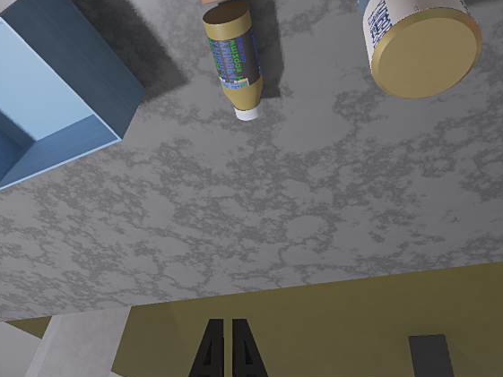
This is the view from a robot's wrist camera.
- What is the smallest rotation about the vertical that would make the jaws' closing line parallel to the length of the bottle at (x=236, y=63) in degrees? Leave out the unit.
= 77
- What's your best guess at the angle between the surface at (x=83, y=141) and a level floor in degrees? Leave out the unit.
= 90
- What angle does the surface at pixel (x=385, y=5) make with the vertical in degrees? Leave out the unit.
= 0
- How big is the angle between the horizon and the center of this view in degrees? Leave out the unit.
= 40
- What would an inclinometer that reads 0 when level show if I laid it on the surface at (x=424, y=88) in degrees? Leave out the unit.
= 0
